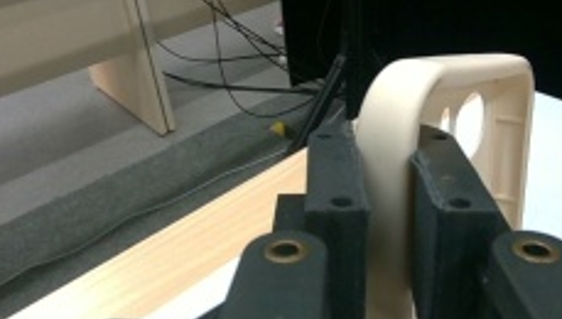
farther target (point (413, 222), point (546, 77)) = point (546, 77)
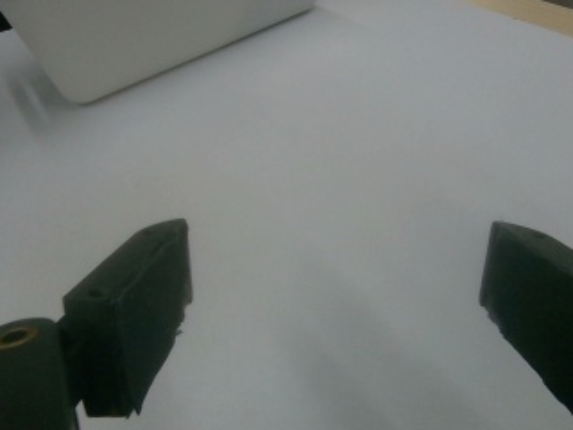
farther target (point (564, 316), point (117, 223)) = point (117, 223)
